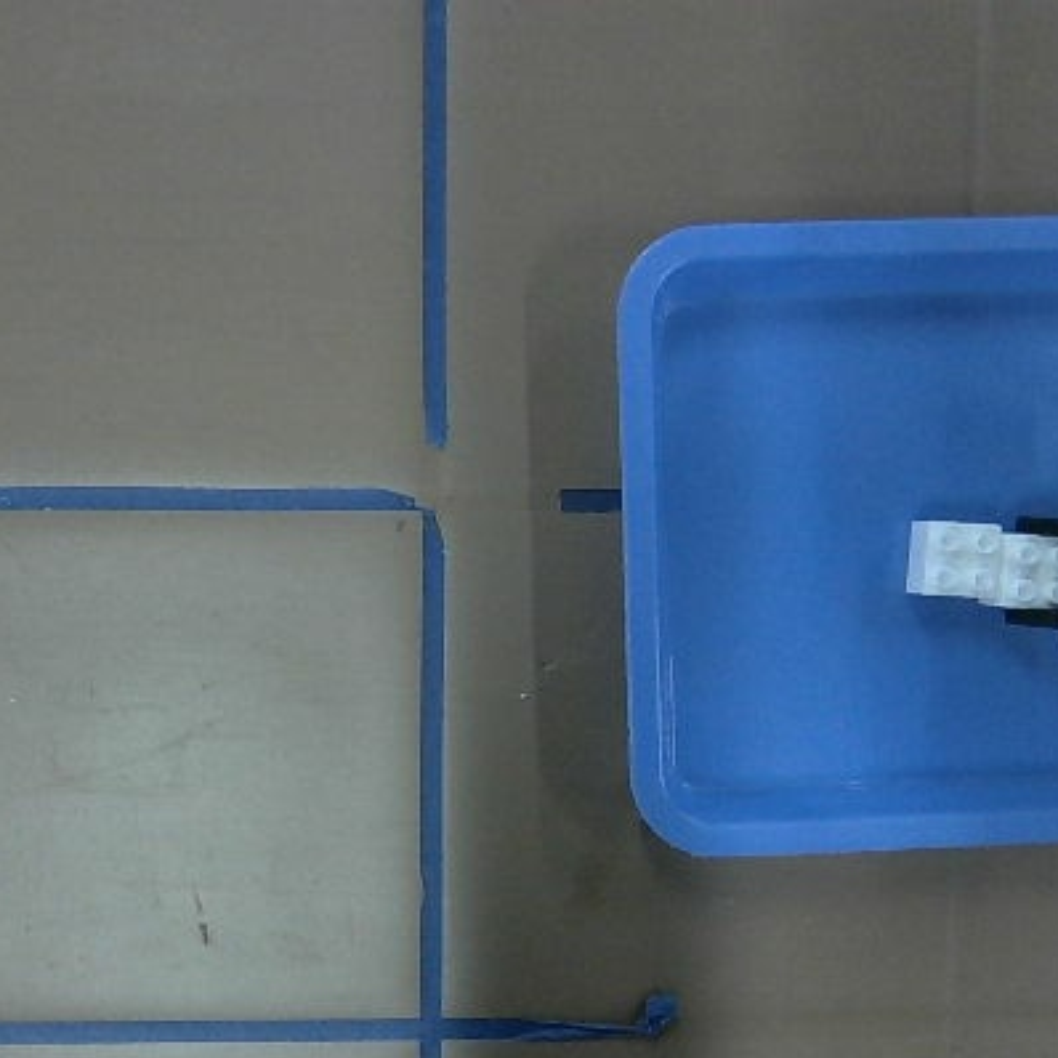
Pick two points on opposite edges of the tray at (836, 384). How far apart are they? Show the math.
Physical size: about 26.2 cm
Edge pixels: (951, 222), (967, 844)
Size in pixels = sqrt((967 - 951)^2 + (844 - 222)^2) = 622 px
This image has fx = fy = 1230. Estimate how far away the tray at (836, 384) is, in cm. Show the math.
Distance from the camera = focal length * physical size / size in pixels = 1230 * 26.2 / 622 = 51.8 cm
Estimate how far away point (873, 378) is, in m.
0.544
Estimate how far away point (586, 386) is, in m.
0.542
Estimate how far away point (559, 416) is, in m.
0.543
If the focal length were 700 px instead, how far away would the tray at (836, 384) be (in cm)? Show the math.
Distance from the camera = focal length * physical size / size in pixels = 700 * 26.2 / 622 = 29.5 cm
